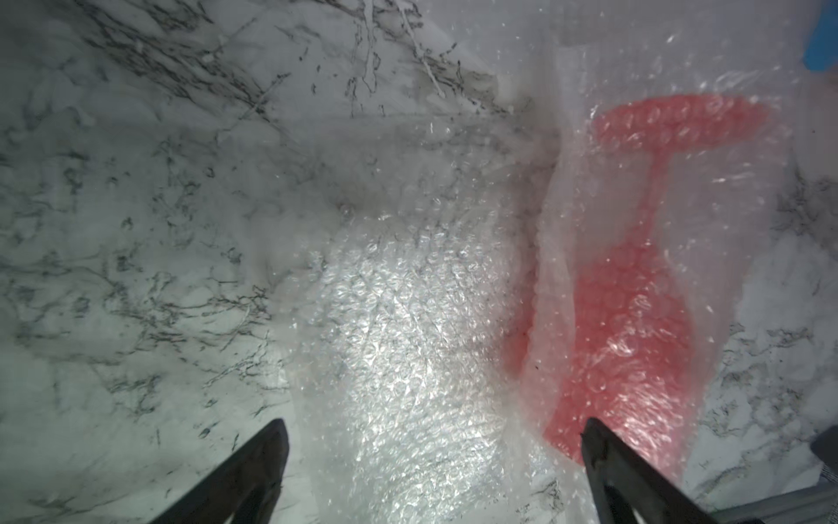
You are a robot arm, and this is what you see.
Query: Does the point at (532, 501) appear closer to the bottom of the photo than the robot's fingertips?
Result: Yes.
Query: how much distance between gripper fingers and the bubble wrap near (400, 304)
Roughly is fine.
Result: About 9 centimeters.
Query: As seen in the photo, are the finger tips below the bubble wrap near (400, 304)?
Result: Yes.
